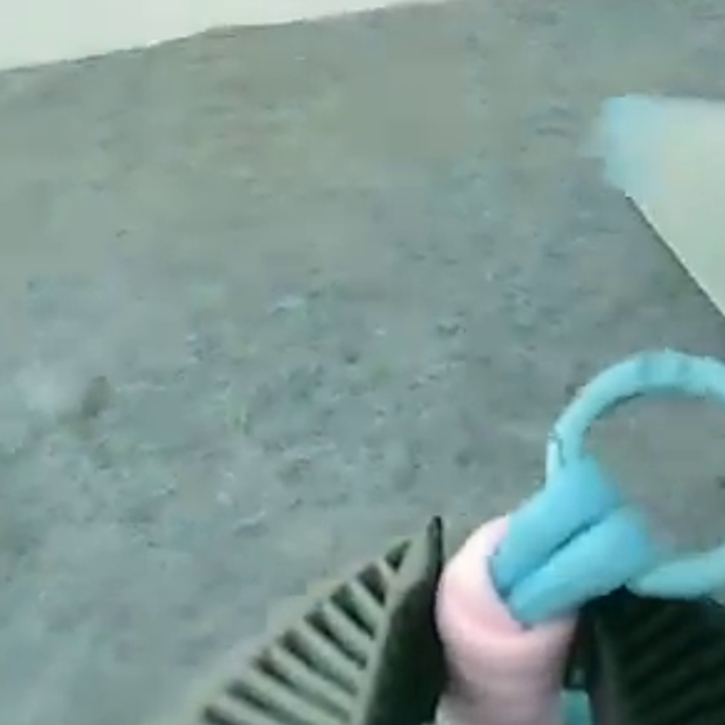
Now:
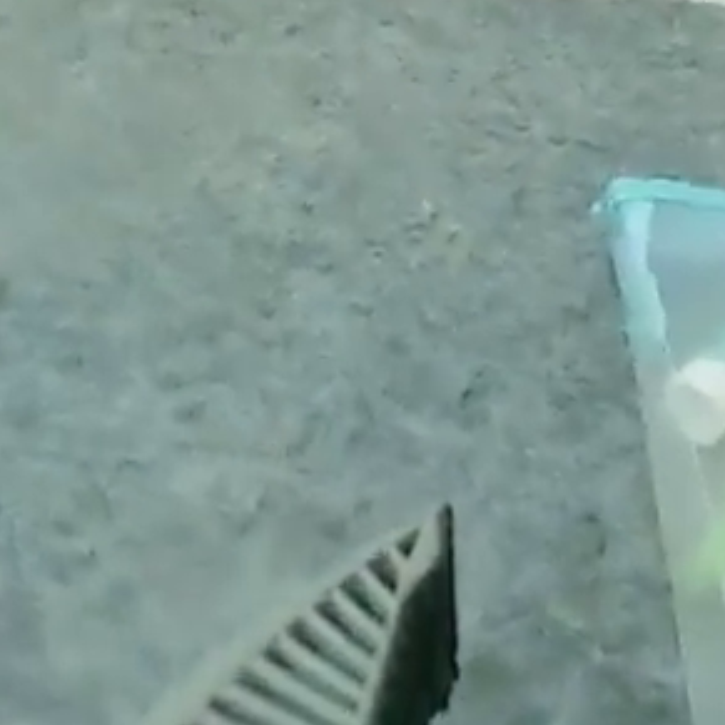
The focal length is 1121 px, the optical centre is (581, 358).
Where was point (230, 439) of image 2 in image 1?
[338, 489]
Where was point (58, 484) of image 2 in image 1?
[179, 570]
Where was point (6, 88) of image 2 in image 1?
[82, 209]
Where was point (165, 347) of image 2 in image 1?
[263, 414]
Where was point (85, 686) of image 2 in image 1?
out of view
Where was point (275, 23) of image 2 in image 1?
[321, 82]
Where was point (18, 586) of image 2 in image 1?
[155, 679]
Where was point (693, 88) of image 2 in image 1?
out of view
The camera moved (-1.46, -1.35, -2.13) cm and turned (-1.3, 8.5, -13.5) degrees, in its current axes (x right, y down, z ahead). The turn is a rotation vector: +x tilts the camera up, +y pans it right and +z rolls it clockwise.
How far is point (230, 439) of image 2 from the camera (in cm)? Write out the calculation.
In image 1: (338, 489)
Lens distortion: small
Without the rotation = (338, 489) rotated by (1.3, -8.5, 13.5) degrees = (136, 386)
Disparity in x = 136 - 230 = -94 px
Pixels from centre = 136 - 581 = -445 px
Depth = (focal length * move right - pixels from centre * move ahead) / disparity = (1121 * (-1.46) - (-445) * (-2.13)) / (-94) = (-1636.66 - 947.85) / (-94) = -2584.51 / (-94) = 27.5 cm
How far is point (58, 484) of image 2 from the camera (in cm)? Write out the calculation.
In image 1: (179, 570)
Lens distortion: small
Without the rotation = (179, 570) rotated by (1.3, -8.5, 13.5) degrees = (-57, 431)
Disparity in x = -57 - 58 = -115 px
Pixels from centre = -57 - 581 = -638 px
Depth = (focal length * move right - pixels from centre * move ahead) / disparity = (1121 * (-1.46) - (-638) * (-2.13)) / (-115) = (-1636.66 - 1358.94) / (-115) = -2995.6 / (-115) = 26.0 cm
